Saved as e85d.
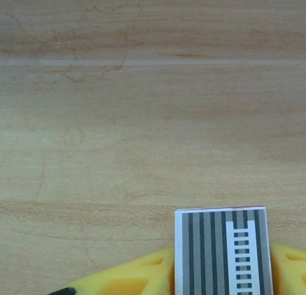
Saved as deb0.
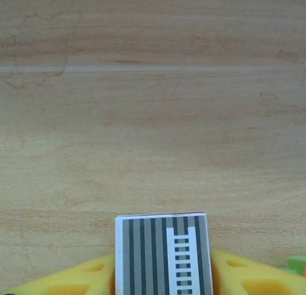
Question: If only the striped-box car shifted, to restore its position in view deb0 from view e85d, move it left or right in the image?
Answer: Left

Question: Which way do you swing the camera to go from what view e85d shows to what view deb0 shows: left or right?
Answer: Right

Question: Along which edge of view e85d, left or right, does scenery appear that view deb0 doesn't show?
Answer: Left

